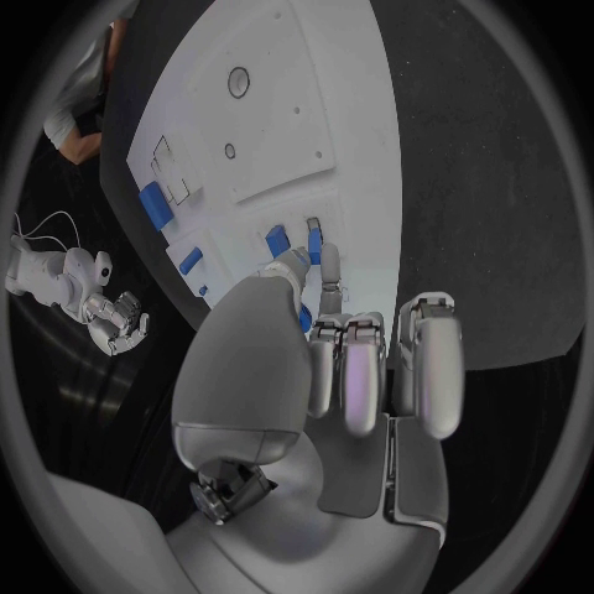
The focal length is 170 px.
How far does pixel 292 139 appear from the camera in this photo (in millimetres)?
104

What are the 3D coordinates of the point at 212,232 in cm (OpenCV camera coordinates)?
(-11.9, -7.4, 20.6)

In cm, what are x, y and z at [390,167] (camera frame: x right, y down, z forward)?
(6.9, -7.8, 9.8)

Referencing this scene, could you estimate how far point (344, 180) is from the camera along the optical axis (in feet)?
0.386

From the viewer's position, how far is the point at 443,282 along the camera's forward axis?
5.31 inches

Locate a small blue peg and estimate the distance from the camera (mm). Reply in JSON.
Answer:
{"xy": [313, 243], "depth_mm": 133}

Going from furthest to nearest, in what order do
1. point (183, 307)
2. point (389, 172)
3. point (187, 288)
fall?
point (183, 307)
point (187, 288)
point (389, 172)

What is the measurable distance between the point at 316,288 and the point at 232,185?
0.438ft

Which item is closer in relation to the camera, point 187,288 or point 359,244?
point 359,244

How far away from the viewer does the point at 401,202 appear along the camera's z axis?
0.360 feet

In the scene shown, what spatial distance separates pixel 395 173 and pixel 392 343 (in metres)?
0.188

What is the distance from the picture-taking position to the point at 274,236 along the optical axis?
146mm

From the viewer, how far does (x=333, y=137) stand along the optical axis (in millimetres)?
100

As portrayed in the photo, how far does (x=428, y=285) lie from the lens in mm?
144

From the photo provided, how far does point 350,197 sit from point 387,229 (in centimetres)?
4.0

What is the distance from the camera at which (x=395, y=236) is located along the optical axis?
12.9cm

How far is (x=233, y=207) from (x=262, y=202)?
1.65 inches
